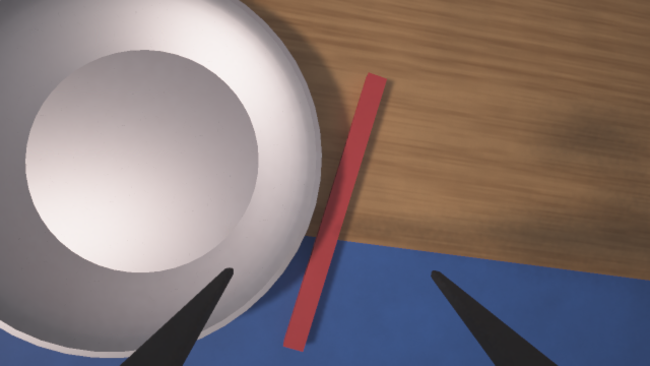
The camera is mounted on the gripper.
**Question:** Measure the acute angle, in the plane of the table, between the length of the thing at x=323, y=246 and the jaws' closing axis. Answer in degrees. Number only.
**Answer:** 74

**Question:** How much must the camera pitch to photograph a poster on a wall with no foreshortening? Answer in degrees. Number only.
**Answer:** 85

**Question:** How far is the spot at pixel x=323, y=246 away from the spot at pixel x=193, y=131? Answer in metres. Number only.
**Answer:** 0.139

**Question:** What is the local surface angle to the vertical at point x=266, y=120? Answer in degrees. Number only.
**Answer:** 65

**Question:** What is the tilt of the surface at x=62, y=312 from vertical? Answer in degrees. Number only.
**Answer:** 58

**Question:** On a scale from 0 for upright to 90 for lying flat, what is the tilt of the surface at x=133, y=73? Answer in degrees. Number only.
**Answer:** 90

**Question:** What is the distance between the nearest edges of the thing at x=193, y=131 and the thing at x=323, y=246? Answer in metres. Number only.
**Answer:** 0.022

